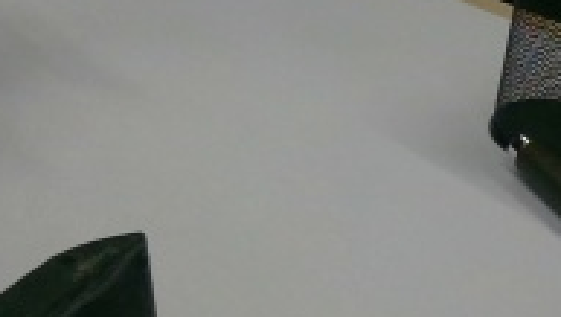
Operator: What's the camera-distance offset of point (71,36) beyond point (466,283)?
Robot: ~23.0 cm
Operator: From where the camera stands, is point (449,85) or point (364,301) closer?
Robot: point (364,301)
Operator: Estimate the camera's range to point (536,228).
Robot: ~28.1 cm
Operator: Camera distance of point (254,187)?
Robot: ~31.6 cm
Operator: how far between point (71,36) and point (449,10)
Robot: ~30.7 cm
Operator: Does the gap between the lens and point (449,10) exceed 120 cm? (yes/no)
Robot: no
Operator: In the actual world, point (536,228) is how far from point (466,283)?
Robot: ~5.6 cm
